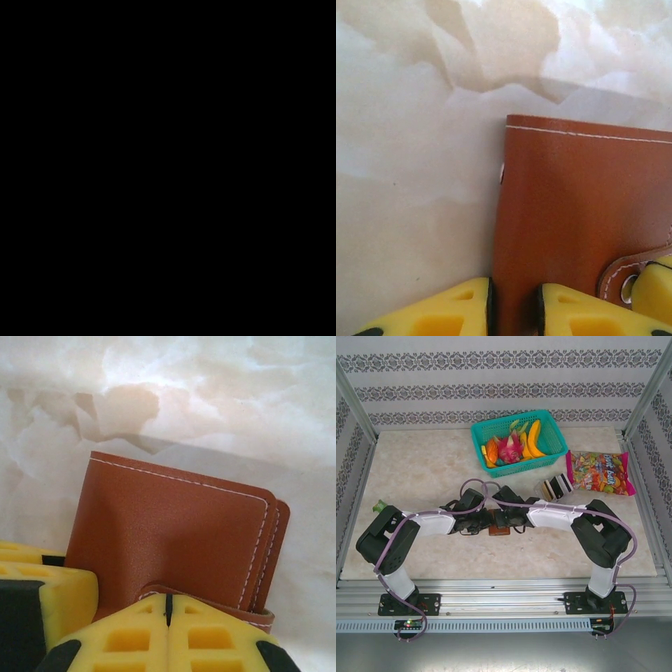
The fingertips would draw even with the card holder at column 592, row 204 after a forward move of 0.4 inches.
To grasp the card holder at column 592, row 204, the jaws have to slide right.
